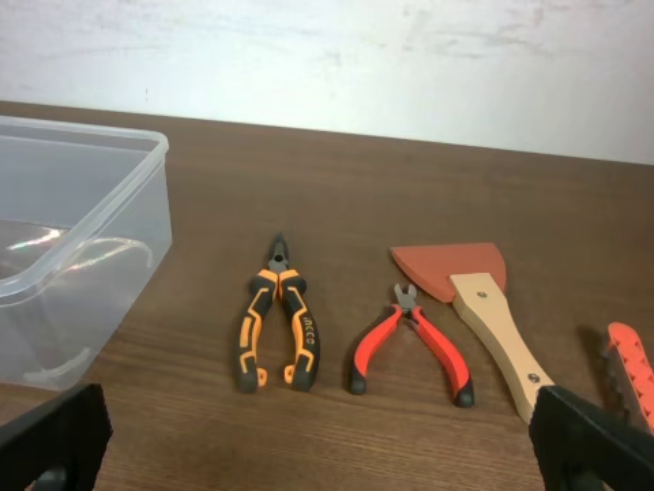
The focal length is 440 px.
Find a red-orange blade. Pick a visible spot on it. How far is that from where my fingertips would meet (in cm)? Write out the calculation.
Where the fingertips would meet: at (313, 406), depth ≈ 9.5 cm
Red-orange blade: at (429, 263), depth ≈ 37.2 cm
Ahead = object depth - fingertip depth = 37.2 - 9.5 = 27.7 cm
Right of the fingertips ≈ 9.7 cm
Down from the fingertips ≈ -1.8 cm
Straight-line distance = √(ahead² + right² + down²) = √(27.7² + 9.7² + (-1.8)²) = 29.4 cm
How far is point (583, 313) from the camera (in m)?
0.345
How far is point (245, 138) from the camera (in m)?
0.590
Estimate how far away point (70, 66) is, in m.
0.631
